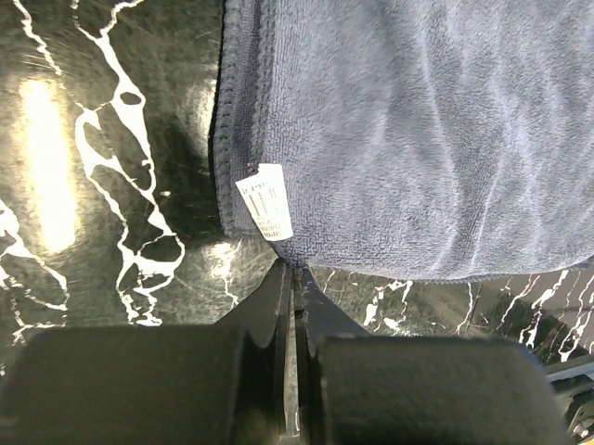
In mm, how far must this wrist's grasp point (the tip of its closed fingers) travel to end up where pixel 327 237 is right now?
21

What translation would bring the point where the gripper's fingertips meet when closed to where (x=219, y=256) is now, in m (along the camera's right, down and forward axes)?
(-0.034, -0.005, 0.016)

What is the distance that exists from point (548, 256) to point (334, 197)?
16.6cm

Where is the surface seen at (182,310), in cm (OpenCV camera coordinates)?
(-5.4, 3.9, 16.9)

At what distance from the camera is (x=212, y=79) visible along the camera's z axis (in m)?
0.138

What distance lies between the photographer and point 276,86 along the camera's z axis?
13.7 cm

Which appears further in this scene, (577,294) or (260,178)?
(577,294)

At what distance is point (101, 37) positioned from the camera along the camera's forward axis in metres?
0.121

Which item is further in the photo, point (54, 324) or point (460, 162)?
point (460, 162)

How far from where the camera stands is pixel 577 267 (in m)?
0.266

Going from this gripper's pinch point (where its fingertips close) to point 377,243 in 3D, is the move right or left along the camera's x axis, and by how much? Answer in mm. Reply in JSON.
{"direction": "right", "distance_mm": 39}

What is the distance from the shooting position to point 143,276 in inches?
6.14

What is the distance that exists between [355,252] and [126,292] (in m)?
0.102

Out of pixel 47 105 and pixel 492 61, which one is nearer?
pixel 47 105

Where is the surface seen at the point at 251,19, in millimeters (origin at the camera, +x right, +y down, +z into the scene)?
(-17, -75, 130)

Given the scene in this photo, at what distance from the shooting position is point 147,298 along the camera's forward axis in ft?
0.526

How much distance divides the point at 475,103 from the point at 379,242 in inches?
3.30

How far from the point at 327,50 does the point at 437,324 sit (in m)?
0.187

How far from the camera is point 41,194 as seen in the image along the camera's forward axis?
0.131 m

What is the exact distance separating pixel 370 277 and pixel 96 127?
0.151 meters

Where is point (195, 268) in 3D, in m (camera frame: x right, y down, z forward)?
(-0.047, 0.019, 0.163)

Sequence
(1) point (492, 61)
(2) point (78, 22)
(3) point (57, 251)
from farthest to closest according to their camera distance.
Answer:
(1) point (492, 61)
(3) point (57, 251)
(2) point (78, 22)

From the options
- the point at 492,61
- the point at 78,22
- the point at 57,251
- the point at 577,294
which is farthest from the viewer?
the point at 577,294

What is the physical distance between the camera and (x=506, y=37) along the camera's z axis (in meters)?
0.174

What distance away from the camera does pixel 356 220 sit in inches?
6.38

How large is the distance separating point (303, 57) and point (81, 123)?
0.085 meters

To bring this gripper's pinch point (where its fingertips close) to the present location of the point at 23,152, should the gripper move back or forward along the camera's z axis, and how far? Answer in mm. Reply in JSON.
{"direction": "back", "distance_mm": 25}
